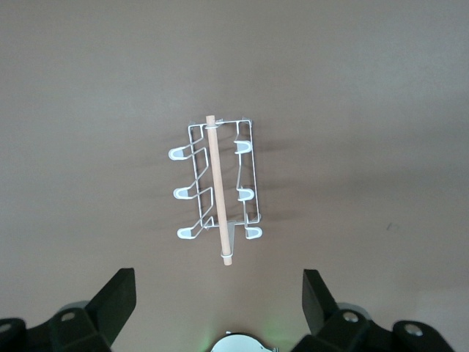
How far ahead of the fingertips is the wooden rod at pixel 210,119, measured along the gripper's pointing direction? Give it in cm. -> 28.2
Point the gripper at the wooden rod at pixel 210,119: going by the camera picture, up or down? -> up
For the next grasp on the wooden rod at pixel 210,119, shift left or shift right? -> left
